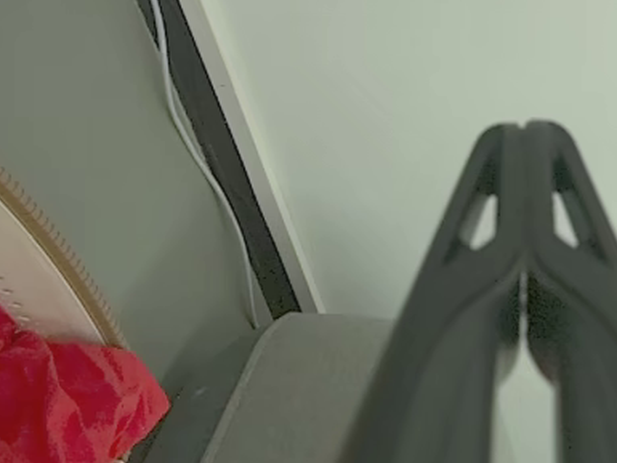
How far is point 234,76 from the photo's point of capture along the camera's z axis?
772 millimetres

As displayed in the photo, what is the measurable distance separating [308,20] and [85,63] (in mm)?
185

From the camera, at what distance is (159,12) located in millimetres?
729

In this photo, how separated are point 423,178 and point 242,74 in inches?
8.05

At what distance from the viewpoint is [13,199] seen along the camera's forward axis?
0.444m

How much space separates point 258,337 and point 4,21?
34.8cm

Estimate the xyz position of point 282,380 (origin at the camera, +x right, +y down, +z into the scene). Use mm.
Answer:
(-18, 127, 724)

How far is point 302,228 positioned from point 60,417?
1.514 ft

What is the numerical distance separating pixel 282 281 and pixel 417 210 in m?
0.203

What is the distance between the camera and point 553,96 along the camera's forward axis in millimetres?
666

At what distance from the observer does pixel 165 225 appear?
0.787 m

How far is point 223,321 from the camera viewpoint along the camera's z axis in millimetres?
882

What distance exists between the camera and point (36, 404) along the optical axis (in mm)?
470

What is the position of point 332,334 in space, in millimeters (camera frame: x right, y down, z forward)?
(25, 93, 749)

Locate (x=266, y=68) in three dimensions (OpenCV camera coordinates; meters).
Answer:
(-0.039, -0.154, 0.753)

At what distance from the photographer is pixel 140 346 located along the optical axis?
2.528 feet

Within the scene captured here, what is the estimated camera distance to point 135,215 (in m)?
0.749
